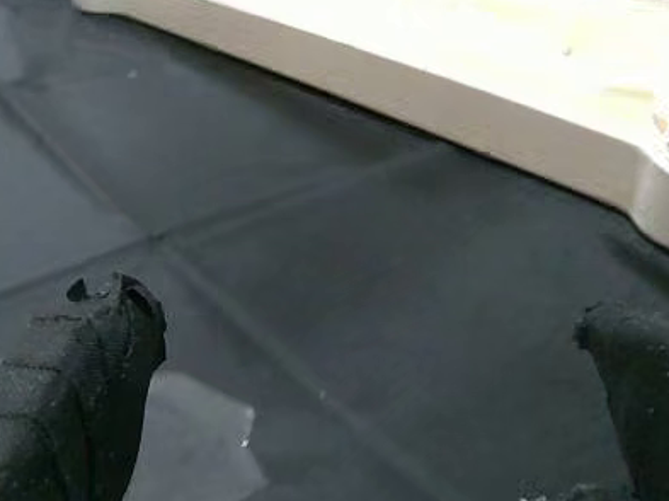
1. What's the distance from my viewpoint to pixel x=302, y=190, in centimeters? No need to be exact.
28cm
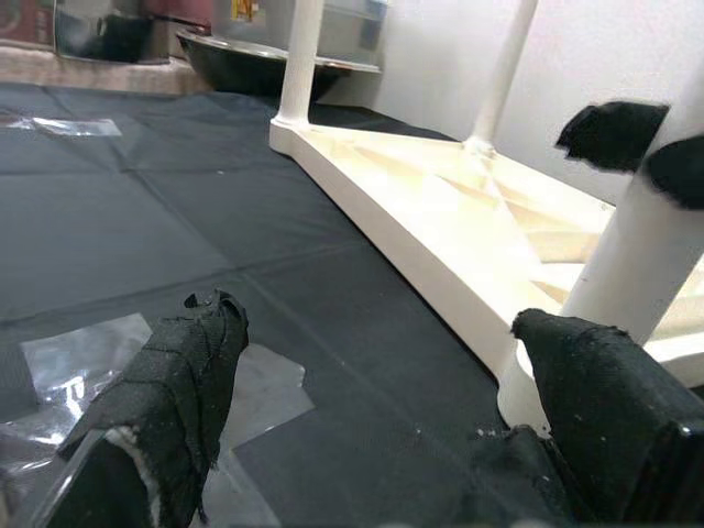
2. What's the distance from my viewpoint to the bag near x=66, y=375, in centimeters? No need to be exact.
17cm
